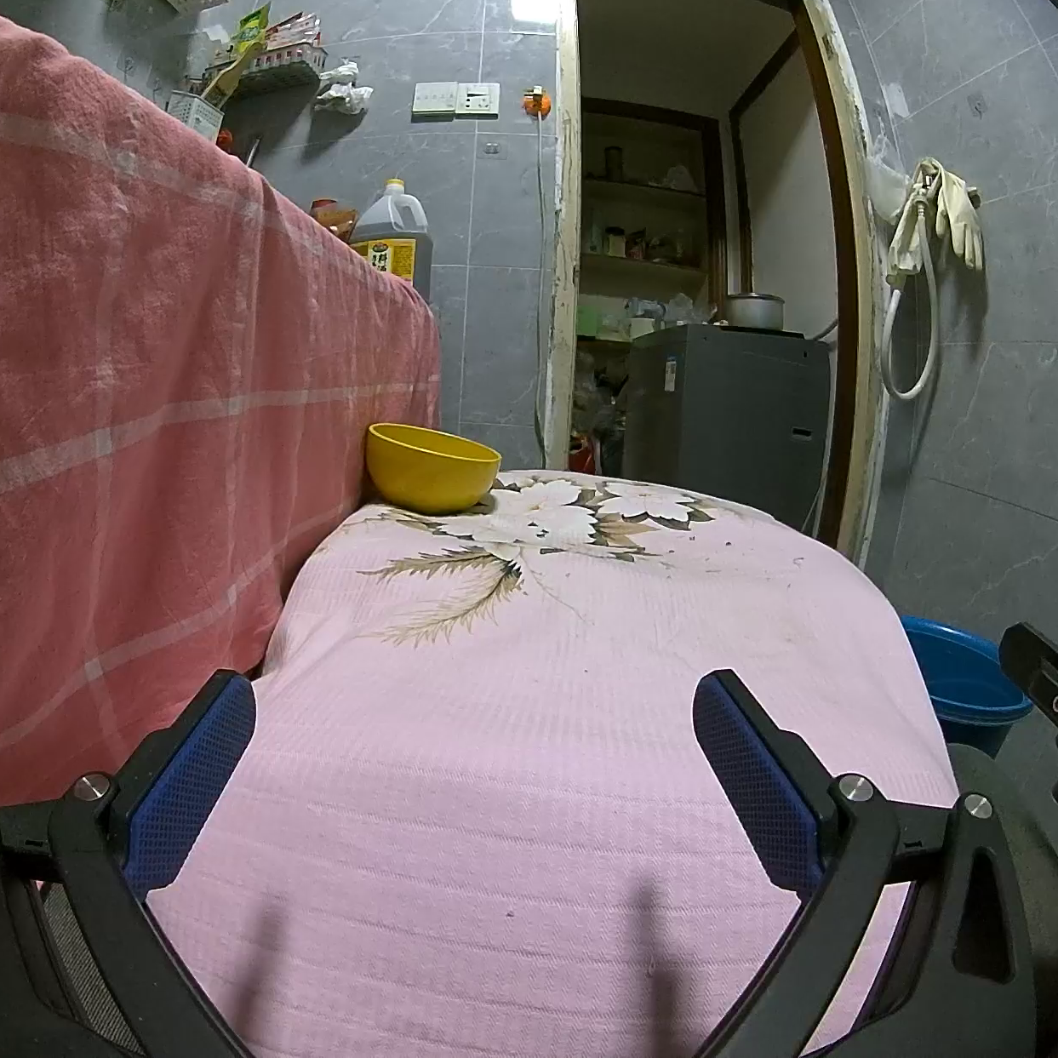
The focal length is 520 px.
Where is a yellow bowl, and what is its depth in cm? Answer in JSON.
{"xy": [420, 468], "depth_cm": 46.6}
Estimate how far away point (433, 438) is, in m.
0.582
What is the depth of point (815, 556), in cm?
37.8
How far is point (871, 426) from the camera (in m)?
0.864
